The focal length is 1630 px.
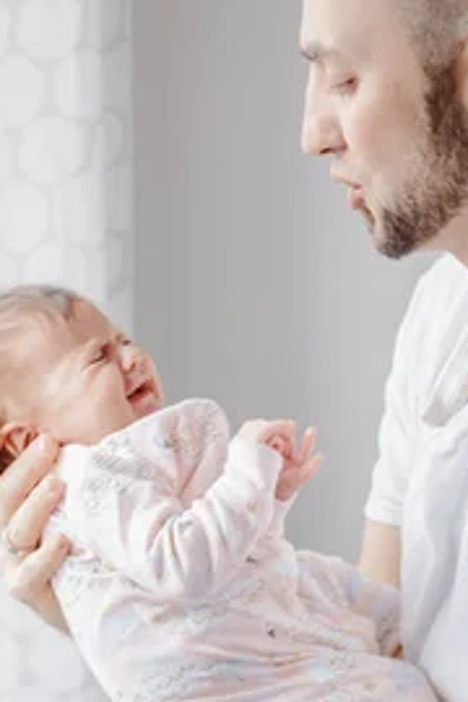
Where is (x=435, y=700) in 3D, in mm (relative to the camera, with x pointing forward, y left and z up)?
(1315, -164, -285)

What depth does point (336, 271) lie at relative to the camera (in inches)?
86.4

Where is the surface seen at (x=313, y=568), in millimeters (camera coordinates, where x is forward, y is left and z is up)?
(1469, -72, -197)

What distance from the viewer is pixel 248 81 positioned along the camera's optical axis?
2.19 m

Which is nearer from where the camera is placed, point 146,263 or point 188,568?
point 188,568

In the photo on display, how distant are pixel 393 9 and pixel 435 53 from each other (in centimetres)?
5

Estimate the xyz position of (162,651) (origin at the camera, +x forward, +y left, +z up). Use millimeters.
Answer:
(1340, 59, -247)

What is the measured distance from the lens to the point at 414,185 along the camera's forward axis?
125 cm

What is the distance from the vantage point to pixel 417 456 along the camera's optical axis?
4.89ft

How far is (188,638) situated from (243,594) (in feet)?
0.21

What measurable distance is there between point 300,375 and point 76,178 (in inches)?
18.1

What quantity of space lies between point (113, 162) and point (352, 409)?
50 centimetres

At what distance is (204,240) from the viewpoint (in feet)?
7.28

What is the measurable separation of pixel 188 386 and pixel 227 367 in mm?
59

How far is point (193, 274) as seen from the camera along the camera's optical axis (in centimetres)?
223

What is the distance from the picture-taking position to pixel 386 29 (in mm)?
1230

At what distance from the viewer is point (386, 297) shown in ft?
7.17

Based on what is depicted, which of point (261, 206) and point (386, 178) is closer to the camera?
point (386, 178)

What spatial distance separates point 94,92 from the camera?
1930 millimetres

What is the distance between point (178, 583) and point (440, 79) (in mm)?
447

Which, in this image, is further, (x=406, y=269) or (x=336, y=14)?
(x=406, y=269)
